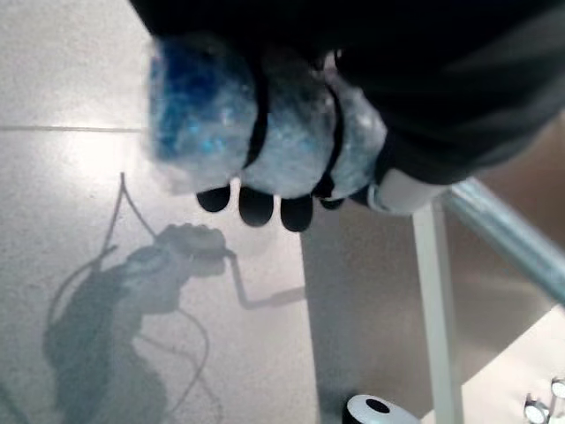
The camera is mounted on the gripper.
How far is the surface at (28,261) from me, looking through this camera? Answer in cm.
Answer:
In camera coordinates, the surface at (28,261) has a depth of 31.7 cm.
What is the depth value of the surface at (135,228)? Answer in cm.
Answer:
The surface at (135,228) lies at roughly 37.5 cm from the camera.
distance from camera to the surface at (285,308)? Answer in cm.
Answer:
The distance from the camera to the surface at (285,308) is 48.8 cm.
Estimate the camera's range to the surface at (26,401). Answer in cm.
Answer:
The surface at (26,401) has a depth from the camera of 30.7 cm.
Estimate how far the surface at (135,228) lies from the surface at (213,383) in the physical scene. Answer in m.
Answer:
The distance of the surface at (213,383) from the surface at (135,228) is about 0.258 m.
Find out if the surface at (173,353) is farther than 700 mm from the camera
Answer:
nope
